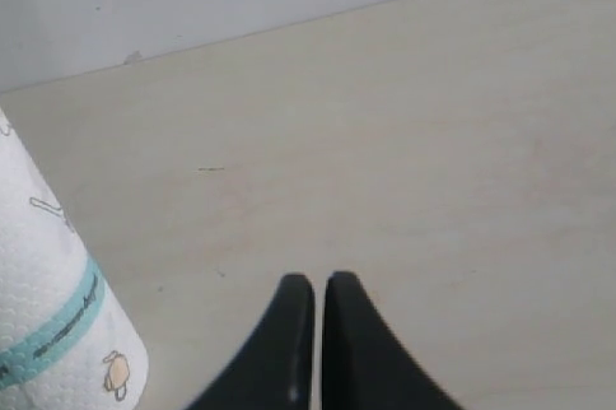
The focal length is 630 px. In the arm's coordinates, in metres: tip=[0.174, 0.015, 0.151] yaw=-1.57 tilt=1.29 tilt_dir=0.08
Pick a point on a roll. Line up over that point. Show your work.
Roll: pixel (8, 343)
Where the gripper would land: below the picture
Error right in the picture: about -0.159 m
Error up in the picture: about 0.087 m
Picture right, in the arm's axes = (cos(yaw), sin(yaw)) = (cos(-1.57), sin(-1.57)) = (0.001, -1.000)
Picture up, in the arm's axes = (-sin(yaw), cos(yaw)) = (1.000, 0.001)
Move = error right * picture right + error up * picture up = -0.159 * (0.001, -1.000) + 0.087 * (1.000, 0.001) = (0.087, 0.159) m
New position = tip + move = (0.174, 0.015) + (0.087, 0.159) = (0.261, 0.174) m
Distance to move = sqrt(0.087^2 + 0.159^2) = 0.181 m
Lined up before moving (within 0.02 m)? 0.181 >= 0.02, so no
